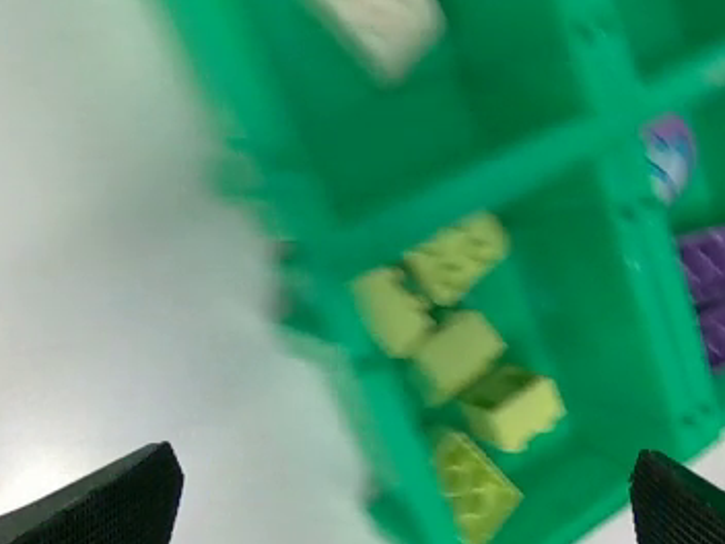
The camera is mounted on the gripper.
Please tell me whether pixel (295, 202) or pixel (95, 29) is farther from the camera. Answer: pixel (95, 29)
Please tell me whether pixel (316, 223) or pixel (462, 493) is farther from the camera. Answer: pixel (462, 493)
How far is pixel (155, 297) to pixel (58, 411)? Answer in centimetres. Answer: roughly 5.1 cm
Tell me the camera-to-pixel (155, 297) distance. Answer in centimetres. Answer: roughly 29.6 cm
